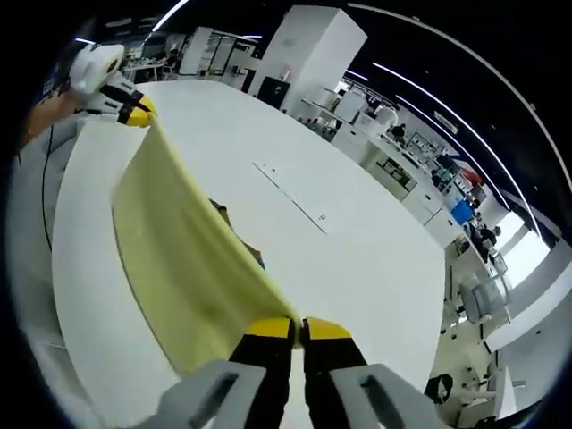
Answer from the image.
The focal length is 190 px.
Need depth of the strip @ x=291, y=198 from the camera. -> The distance between the lens and the strip @ x=291, y=198 is 0.464 m.
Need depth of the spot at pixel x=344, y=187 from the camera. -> The distance between the lens and the spot at pixel x=344, y=187 is 0.645 m.
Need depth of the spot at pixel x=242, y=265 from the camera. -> The distance between the lens and the spot at pixel x=242, y=265 is 0.119 m.
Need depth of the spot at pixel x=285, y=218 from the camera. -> The distance between the lens and the spot at pixel x=285, y=218 is 0.408 m.
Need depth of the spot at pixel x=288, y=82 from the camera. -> The distance between the lens and the spot at pixel x=288, y=82 is 2.068 m.
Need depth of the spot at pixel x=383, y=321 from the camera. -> The distance between the lens and the spot at pixel x=383, y=321 is 0.327 m.
